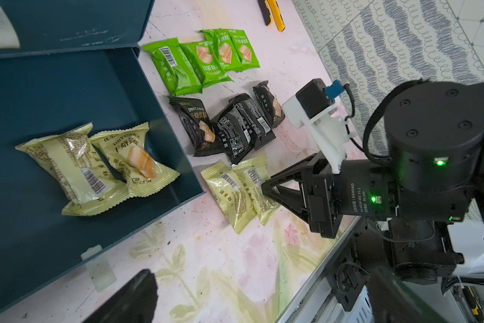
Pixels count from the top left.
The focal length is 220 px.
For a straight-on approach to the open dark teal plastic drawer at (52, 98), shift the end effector 20.4 cm to the left and 3.6 cm up.
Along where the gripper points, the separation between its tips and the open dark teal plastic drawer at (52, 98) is 15.4 cm.
